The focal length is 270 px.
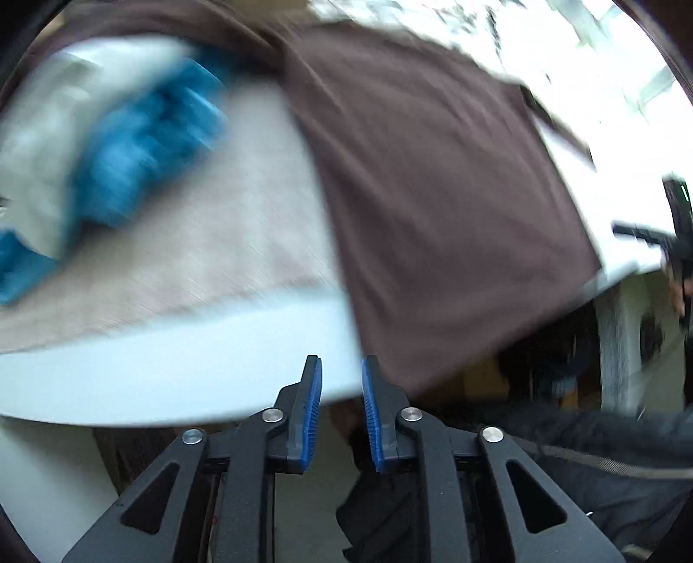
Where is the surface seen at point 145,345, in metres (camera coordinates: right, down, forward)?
(-0.195, 0.054, 0.206)

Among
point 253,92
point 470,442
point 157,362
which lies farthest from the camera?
point 253,92

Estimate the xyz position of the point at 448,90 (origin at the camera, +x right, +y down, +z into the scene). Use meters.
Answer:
(0.182, -0.348, 0.342)

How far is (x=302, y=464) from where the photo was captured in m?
0.07

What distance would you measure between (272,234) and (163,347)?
156 mm

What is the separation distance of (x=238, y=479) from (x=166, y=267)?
0.800ft

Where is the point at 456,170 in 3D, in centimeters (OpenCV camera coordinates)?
(14.2, -15.2, 29.1)

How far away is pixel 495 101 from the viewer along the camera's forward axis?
0.37m

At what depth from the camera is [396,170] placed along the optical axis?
27.7cm

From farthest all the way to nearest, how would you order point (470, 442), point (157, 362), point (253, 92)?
point (253, 92), point (157, 362), point (470, 442)

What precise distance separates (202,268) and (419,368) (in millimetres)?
229

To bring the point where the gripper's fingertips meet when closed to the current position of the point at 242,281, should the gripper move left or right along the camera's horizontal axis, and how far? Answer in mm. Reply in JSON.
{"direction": "left", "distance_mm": 94}

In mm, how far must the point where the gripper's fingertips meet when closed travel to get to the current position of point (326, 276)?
135

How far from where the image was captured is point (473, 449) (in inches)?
2.59

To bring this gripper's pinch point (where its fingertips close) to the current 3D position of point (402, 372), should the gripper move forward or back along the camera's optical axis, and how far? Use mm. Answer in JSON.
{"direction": "forward", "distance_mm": 102}

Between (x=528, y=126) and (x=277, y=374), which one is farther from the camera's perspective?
(x=528, y=126)

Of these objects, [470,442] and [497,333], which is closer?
[470,442]

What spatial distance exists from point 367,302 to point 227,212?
17.1cm

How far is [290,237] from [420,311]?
14.5 cm

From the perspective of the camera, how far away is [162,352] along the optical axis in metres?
0.21

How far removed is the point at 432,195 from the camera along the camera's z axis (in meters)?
0.28

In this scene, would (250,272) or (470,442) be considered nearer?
(470,442)

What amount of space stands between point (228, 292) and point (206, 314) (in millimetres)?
30

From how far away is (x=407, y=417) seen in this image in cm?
7.7

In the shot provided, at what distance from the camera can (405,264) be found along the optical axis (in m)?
0.26

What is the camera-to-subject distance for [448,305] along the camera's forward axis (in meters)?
0.25

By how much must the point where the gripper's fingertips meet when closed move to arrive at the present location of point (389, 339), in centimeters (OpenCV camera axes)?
(4.3, 1.0, 11.0)
